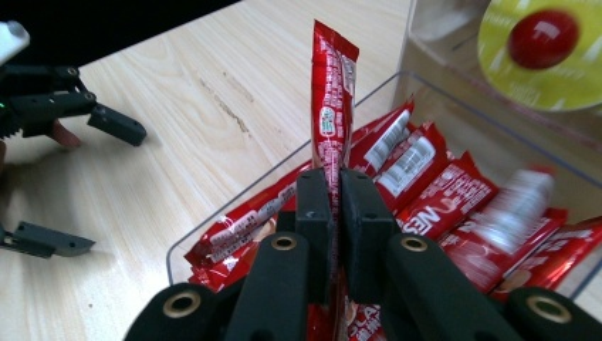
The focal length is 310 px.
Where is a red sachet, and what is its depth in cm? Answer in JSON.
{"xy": [460, 189], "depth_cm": 14.5}
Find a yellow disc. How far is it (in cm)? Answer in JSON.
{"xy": [561, 88], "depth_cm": 11.1}
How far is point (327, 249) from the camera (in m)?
0.07
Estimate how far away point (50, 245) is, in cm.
18.2
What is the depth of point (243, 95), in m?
0.29
